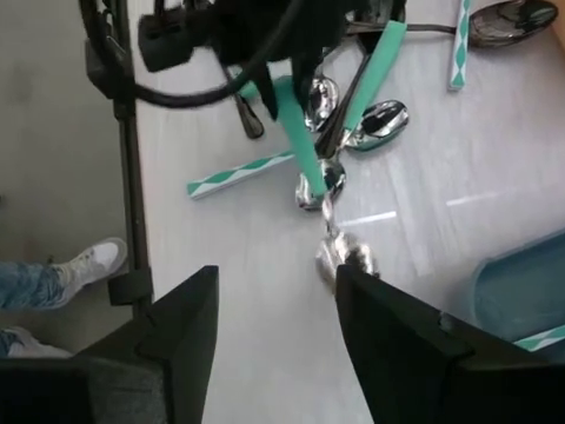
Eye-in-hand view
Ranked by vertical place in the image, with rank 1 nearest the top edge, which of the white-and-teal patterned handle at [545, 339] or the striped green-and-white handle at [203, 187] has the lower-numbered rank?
the striped green-and-white handle

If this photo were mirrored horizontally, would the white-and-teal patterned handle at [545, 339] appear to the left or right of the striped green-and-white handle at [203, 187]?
left

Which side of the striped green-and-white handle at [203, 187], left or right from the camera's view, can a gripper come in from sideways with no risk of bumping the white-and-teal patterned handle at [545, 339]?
left

